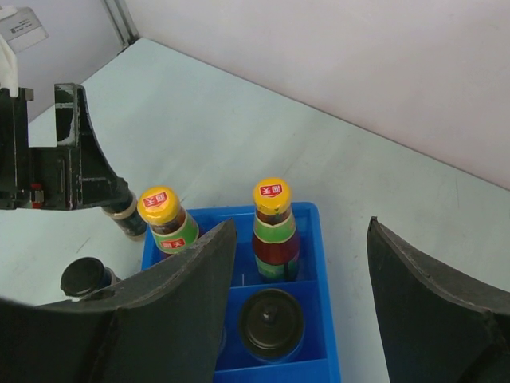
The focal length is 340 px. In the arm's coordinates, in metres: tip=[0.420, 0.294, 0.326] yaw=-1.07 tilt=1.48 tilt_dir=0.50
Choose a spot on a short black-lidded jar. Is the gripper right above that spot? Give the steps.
Short black-lidded jar: at (272, 326)
Going straight down, the gripper lands at: (298, 329)
Gap right in the picture ≈ -0.024 m
Gap up in the picture ≈ 0.002 m
Picture right, in the arm's axes = (cos(yaw), sin(yaw)) = (cos(-1.07), sin(-1.07)) = (0.480, -0.877)
Picture up, in the arm's axes = (-sin(yaw), cos(yaw)) = (0.877, 0.480)
Move = gap right × picture right + gap up × picture up = -0.024 × (0.480, -0.877) + 0.002 × (0.877, 0.480) = (-0.010, 0.022) m
Target = tip + move = (0.420, 0.294) + (-0.010, 0.022) = (0.410, 0.316) m
Distance to move = √((-0.010)² + 0.022²) = 0.024 m
Lined up (within 0.02 m)? 0.024 ≥ 0.02, so no
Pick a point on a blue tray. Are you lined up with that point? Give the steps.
Blue tray: at (314, 366)
Going straight down, the gripper lands at: (298, 329)
Gap right in the picture ≈ 0.017 m
Gap up in the picture ≈ -0.024 m
Picture right, in the arm's axes = (cos(yaw), sin(yaw)) = (cos(-1.07), sin(-1.07)) = (0.480, -0.877)
Picture up, in the arm's axes = (-sin(yaw), cos(yaw)) = (0.877, 0.480)
Move = gap right × picture right + gap up × picture up = 0.017 × (0.480, -0.877) + (-0.024) × (0.877, 0.480) = (-0.013, -0.026) m
Target = tip + move = (0.420, 0.294) + (-0.013, -0.026) = (0.407, 0.268) m
Distance to move = √((-0.013)² + (-0.026)²) = 0.029 m
Lined up (within 0.02 m)? 0.029 ≥ 0.02, so no
